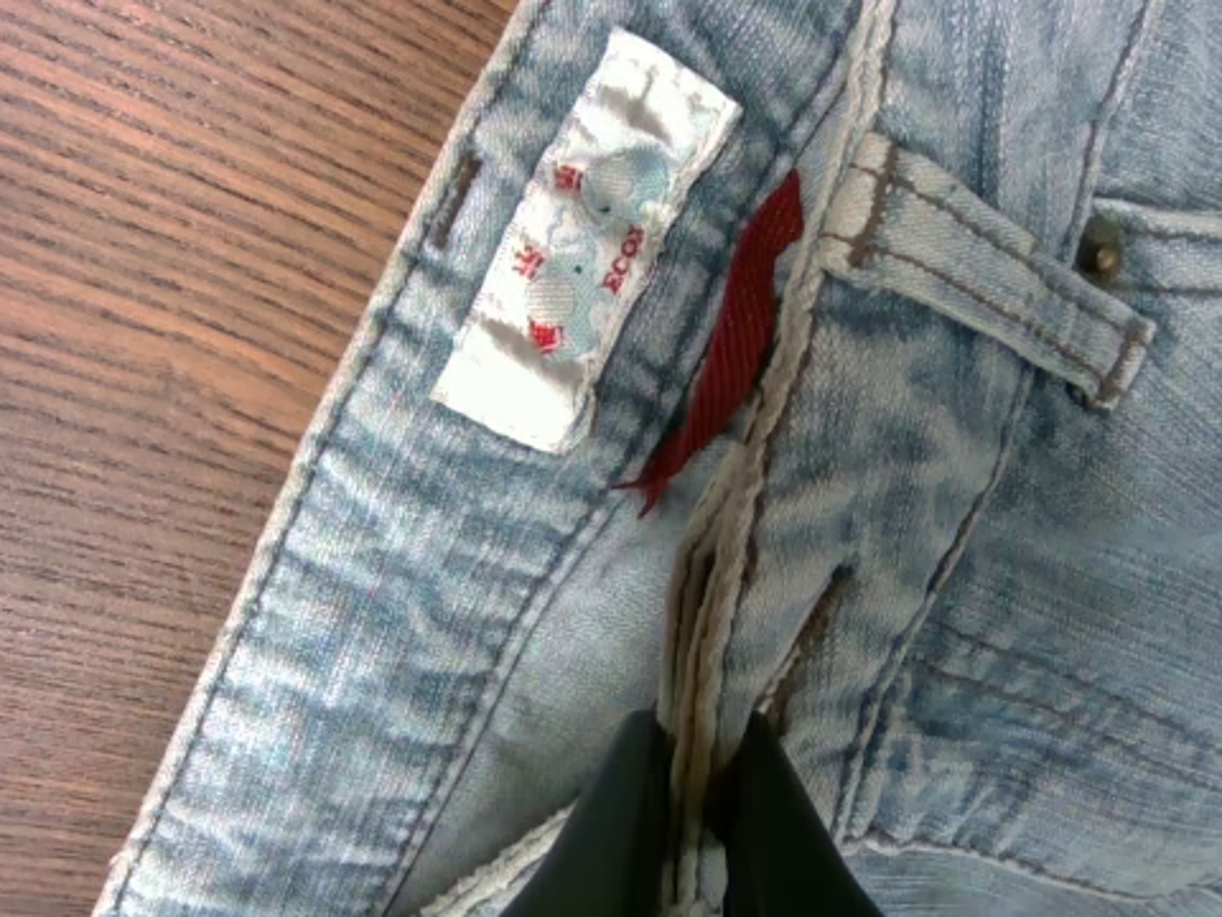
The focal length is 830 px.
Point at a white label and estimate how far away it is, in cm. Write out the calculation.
Position in the image: (632, 151)
Opposite edges: (496, 431), (675, 62)
Span in pixels = √((675 − 496)² + (431 − 62)²) = 410 px
Physical span ≈ 5.2 cm
Depth = focal length × physical span ÷ span in pixels = 830 × 5.2 ÷ 410 = 10.5 cm
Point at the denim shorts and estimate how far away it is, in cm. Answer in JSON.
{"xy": [1078, 546], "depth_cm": 13.6}
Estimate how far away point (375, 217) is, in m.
0.106
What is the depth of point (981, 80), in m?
0.112
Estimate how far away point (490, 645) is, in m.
0.117
